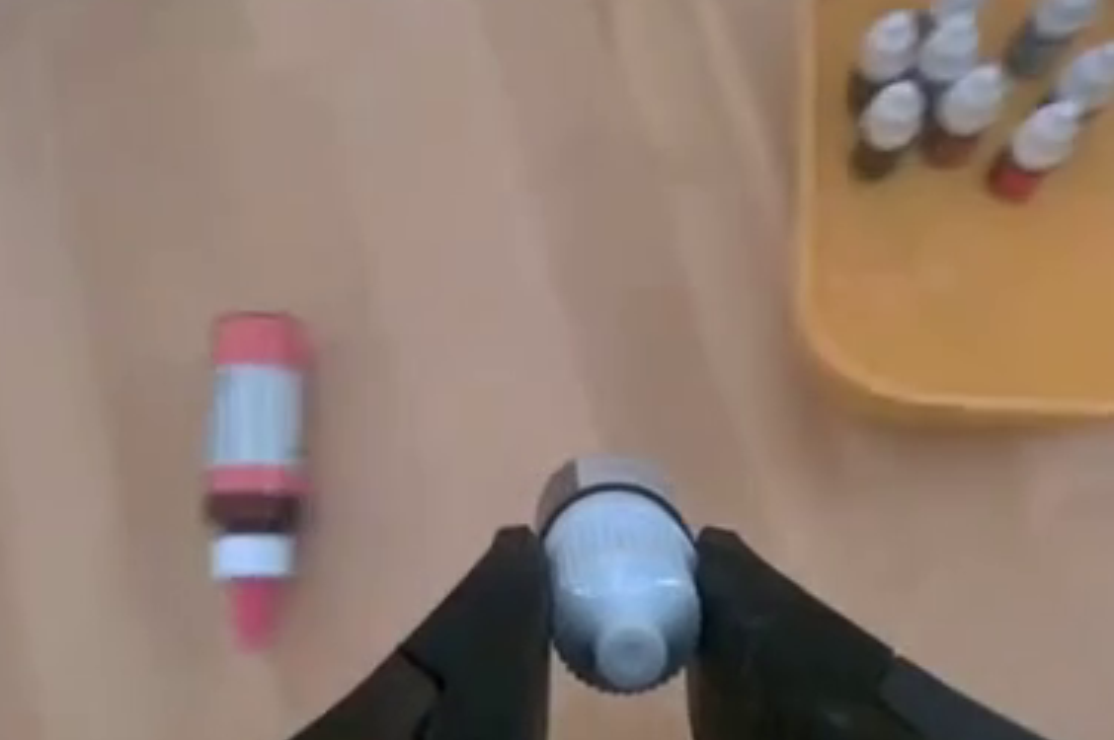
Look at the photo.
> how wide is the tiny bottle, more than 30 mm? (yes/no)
No.
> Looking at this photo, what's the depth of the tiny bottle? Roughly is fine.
92 mm.
